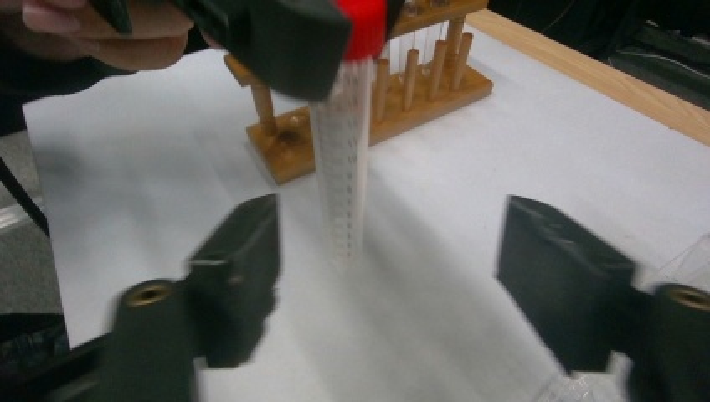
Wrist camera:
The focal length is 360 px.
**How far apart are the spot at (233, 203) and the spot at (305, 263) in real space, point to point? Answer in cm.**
Approx. 8.2 cm.

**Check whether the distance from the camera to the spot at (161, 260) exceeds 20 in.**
No.

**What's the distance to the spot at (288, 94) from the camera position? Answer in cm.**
Approx. 8.0 cm.

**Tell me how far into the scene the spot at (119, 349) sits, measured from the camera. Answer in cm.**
Approx. 5.4 cm.

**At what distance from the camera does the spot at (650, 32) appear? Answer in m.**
Approx. 1.686 m.

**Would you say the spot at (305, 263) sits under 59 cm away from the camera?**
Yes.

